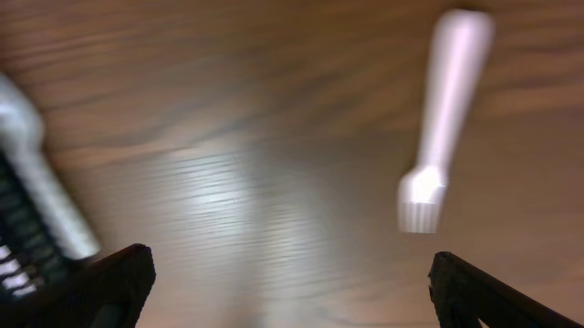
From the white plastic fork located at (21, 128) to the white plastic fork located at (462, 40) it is 11.9 inches.
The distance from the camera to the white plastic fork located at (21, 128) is 8.2 inches.
